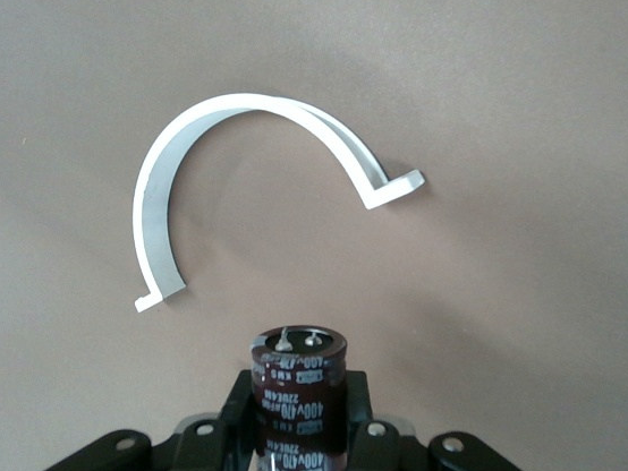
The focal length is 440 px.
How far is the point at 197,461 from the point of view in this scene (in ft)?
0.329

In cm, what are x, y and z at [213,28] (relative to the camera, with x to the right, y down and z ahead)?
(-5.7, -11.7, 25.2)

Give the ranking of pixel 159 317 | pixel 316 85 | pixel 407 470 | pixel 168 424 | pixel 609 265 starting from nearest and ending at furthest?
pixel 407 470 < pixel 609 265 < pixel 316 85 < pixel 159 317 < pixel 168 424

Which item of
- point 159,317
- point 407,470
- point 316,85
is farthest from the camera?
point 159,317

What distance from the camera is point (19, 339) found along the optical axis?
1.260 ft

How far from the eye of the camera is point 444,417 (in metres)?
0.252

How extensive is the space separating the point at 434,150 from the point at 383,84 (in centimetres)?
4.2

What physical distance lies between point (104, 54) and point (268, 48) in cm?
11.6

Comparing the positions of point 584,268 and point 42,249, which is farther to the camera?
point 42,249

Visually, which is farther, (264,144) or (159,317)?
(159,317)

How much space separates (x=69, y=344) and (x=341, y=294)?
24.5cm

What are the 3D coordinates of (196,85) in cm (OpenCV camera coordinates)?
(-6.9, -8.9, 26.4)

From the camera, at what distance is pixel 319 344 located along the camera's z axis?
0.473 feet

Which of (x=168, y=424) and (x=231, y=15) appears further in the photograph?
(x=168, y=424)

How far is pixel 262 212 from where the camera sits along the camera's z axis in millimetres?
267

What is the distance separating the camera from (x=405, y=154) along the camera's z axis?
0.748ft

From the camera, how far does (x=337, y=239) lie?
0.828 feet

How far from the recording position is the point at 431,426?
25.7 cm

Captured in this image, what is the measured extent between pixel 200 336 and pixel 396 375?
138mm

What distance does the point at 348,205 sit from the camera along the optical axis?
24.6 cm

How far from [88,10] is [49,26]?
1.42 inches

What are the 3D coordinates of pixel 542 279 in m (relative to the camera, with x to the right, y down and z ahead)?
(0.115, 0.022, 0.216)

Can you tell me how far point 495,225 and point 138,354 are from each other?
10.64 inches
